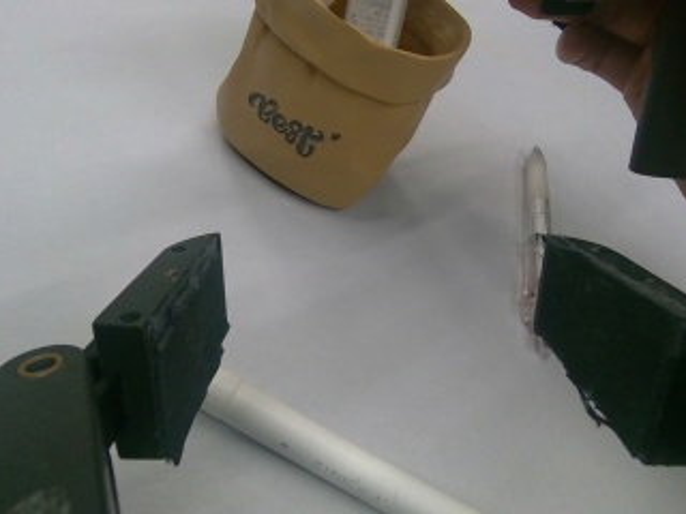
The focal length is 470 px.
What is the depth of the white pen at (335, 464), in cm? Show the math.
Real size ≈ 1.2 cm
Edges: (327, 480), (348, 442)
Size in the image = √((348 − 327)² + (480 − 442)²) = 43 px
Depth = focal length × real size / size in the image = 470 × 1.2 / 43 = 13.1 cm
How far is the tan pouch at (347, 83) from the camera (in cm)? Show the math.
Real size ≈ 7.2 cm
Edges: (250, 28), (419, 125)
Size in the image = √((419 − 250)² + (125 − 28)²) = 195 px
Depth = focal length × real size / size in the image = 470 × 7.2 / 195 = 17.4 cm
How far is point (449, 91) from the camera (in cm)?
31.1
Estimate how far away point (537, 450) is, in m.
0.167
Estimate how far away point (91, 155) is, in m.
0.179
